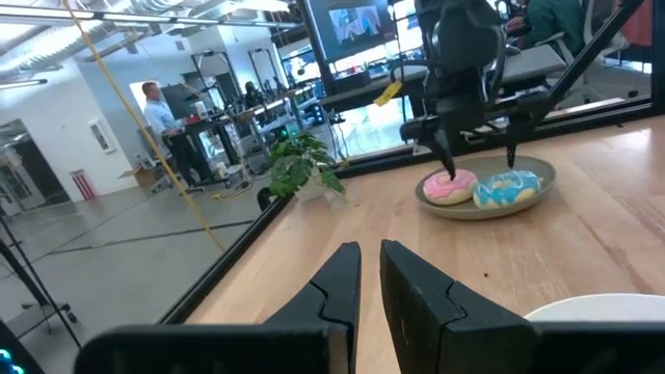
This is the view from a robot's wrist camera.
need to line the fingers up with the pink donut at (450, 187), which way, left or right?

right

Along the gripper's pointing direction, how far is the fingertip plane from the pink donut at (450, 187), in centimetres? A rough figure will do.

37

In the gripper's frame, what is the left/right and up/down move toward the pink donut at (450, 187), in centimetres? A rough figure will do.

right by 16, then down by 11

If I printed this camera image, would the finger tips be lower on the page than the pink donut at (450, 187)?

yes

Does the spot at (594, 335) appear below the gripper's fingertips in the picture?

yes

